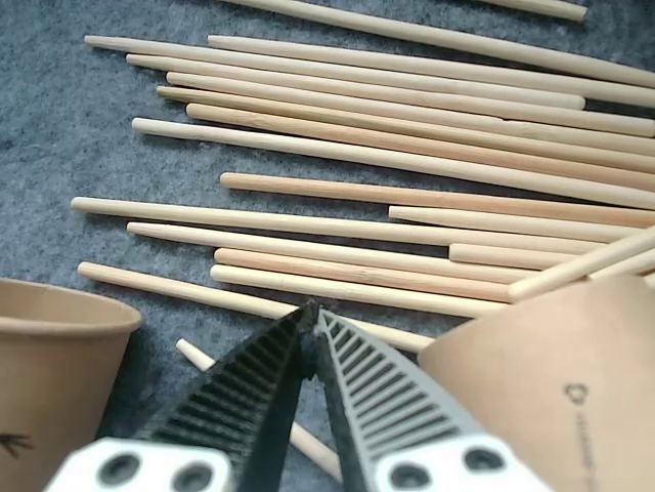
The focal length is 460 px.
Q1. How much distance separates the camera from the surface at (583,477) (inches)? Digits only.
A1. 2.9

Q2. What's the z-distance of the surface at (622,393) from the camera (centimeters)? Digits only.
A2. 7.9

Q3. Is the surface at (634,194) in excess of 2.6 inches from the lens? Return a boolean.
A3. true

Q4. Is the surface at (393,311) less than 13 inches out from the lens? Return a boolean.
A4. true

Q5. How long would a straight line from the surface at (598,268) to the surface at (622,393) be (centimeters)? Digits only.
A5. 6.3

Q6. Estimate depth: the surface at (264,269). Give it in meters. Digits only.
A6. 0.157

